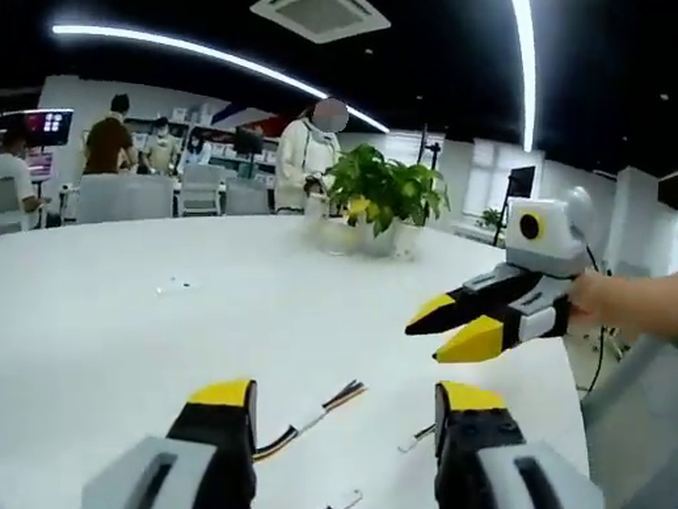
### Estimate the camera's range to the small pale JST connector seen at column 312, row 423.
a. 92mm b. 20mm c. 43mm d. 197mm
d

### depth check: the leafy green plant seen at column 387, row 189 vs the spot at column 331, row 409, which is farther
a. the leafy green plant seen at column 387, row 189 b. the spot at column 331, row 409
a

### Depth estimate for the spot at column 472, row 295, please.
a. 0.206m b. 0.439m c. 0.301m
a

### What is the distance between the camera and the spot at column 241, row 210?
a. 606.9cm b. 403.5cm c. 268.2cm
c

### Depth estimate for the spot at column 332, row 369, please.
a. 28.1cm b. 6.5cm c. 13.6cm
a

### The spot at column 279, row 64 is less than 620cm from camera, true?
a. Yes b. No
a

